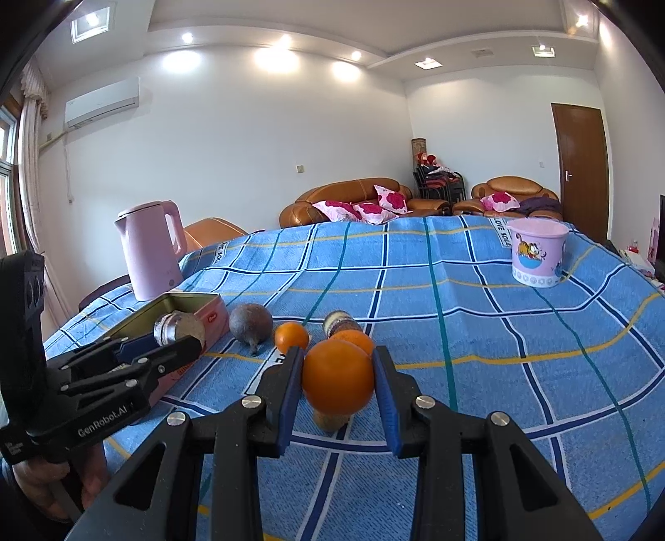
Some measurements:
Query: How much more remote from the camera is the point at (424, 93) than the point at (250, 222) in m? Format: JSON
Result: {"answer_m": 0.87}
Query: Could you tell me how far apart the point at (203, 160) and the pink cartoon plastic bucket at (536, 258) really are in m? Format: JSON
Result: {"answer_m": 2.61}
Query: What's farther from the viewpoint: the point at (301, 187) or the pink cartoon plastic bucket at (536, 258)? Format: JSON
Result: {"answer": "point at (301, 187)"}
